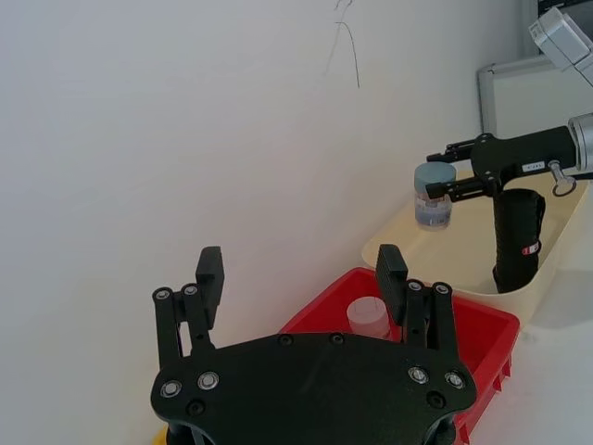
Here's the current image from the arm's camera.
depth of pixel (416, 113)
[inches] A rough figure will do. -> Close to 29 inches.
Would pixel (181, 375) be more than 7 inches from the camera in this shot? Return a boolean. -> false
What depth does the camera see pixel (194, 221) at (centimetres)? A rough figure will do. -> The depth is 47 centimetres.
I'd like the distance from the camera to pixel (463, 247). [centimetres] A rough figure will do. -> Its depth is about 64 centimetres.
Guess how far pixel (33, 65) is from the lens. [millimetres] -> Approximately 342 millimetres.
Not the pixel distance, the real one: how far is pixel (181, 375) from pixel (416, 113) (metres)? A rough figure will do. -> 0.75 metres
